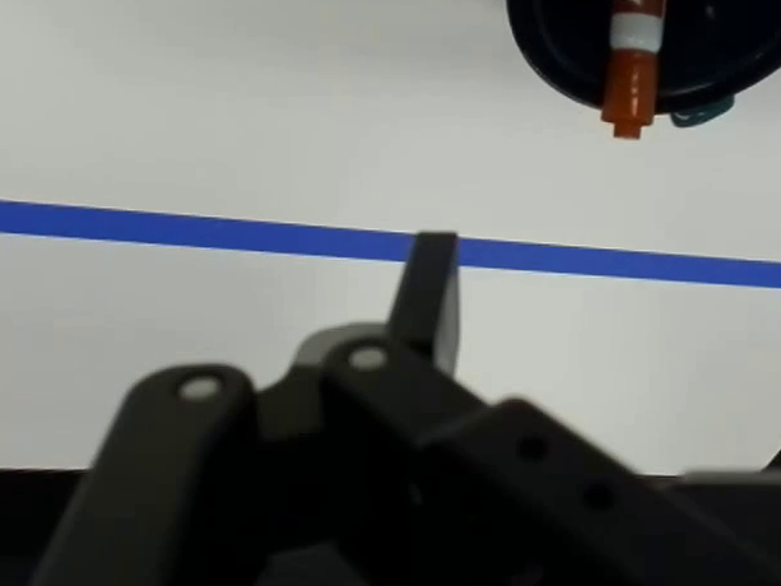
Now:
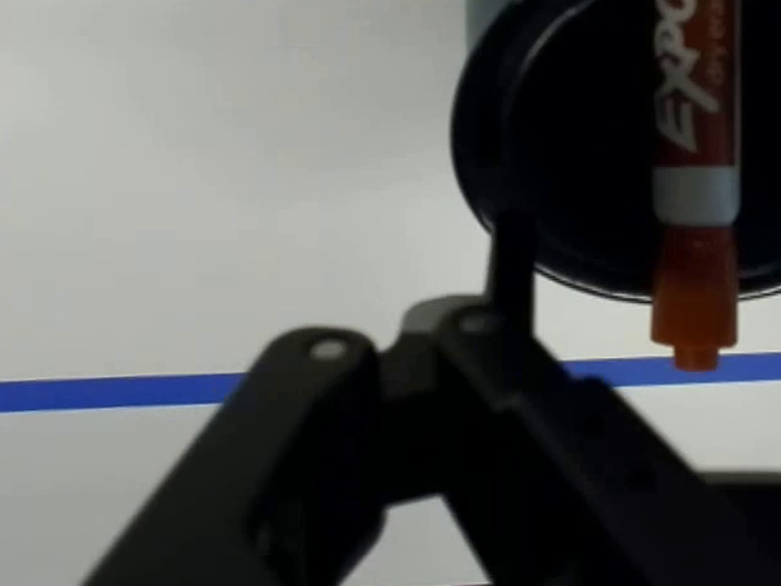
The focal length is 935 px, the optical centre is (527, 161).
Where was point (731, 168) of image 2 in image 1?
[659, 19]
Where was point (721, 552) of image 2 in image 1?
on the gripper
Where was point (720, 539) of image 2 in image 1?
on the gripper
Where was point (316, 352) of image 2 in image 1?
on the gripper
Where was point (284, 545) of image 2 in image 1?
on the gripper
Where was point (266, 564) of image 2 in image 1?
on the gripper
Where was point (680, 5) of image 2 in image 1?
out of view
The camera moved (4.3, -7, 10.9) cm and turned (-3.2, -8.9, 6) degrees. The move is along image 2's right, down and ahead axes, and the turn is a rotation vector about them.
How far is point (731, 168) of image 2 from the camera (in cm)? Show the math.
In image 1: (659, 19)
Lens distortion: small
With the camera's turn undone = (659, 19) rotated by (3.2, 8.9, -6) degrees = (794, -62)
Parallax in y = -62 - 168 = -230 px
Pixels from centre = -62 - 161 = -223 px
Depth = (focal length × move down - pixels from centre × move ahead) / parallax = (935 × (-7) - (-223) × 10.9) / (-230) = (-6545 - (-2430.7)) / (-230) = -4114.3 / (-230) = 17.9 cm
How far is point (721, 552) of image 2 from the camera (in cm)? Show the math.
In image 1: it moves with the camera, so can't triangulate
Depth by eye ≈ 7.5 cm
